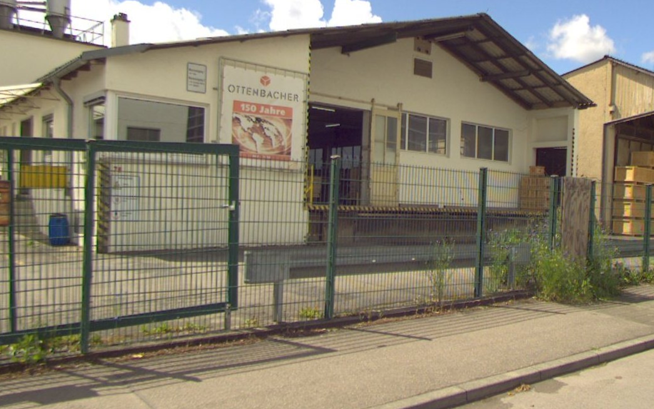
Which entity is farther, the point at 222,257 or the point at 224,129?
the point at 224,129

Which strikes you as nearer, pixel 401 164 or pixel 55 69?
pixel 55 69

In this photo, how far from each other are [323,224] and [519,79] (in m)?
10.7

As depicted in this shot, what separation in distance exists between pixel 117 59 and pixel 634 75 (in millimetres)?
20985

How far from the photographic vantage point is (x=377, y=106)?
1916 cm

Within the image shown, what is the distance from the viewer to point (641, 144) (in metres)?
26.9

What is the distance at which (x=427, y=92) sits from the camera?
20.5 meters

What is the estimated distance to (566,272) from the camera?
888cm

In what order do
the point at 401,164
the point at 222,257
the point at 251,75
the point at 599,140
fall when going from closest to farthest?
the point at 222,257, the point at 251,75, the point at 401,164, the point at 599,140

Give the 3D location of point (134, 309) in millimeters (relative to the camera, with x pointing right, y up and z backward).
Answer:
(-2022, -1073, -6707)

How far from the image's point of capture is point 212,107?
1372 cm

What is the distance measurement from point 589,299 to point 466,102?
13.8 meters

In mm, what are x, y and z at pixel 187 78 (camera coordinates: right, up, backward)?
(-2859, 2499, -13071)

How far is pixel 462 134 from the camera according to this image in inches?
847

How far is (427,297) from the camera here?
7.84m

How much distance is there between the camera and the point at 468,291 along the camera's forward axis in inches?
329

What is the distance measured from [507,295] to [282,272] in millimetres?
3583

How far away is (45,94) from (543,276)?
12997 mm

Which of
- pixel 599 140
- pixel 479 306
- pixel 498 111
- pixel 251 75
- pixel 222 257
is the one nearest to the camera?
pixel 479 306

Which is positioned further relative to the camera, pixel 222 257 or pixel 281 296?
pixel 222 257

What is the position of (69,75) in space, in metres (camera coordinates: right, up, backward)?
(-5.50, 2.67, -13.76)

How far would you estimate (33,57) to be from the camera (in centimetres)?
2477

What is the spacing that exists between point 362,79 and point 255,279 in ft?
44.1
